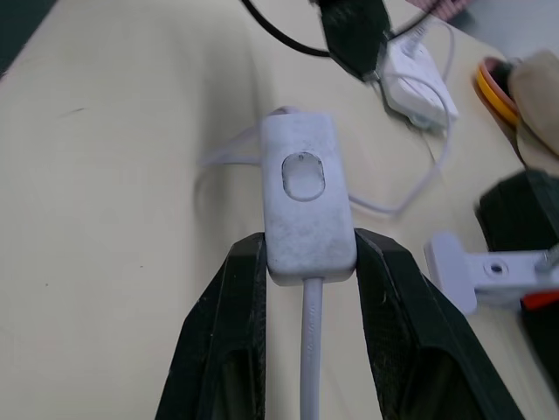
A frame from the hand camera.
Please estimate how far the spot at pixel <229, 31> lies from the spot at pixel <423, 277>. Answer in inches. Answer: 13.1 inches.
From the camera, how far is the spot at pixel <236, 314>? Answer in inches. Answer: 2.6 inches.
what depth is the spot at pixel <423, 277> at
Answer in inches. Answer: 2.7 inches.
